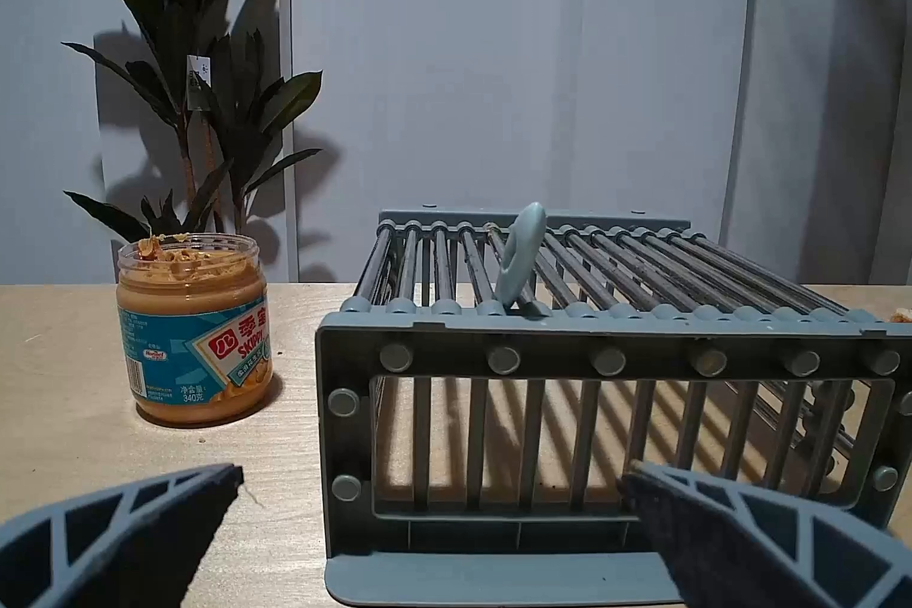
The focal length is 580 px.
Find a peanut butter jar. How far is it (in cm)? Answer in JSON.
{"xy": [192, 294], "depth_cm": 27.1}
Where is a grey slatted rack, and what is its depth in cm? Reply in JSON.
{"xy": [706, 310], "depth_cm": 20.8}
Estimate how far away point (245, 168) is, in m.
1.473
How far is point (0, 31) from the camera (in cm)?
151.5
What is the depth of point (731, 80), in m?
1.603
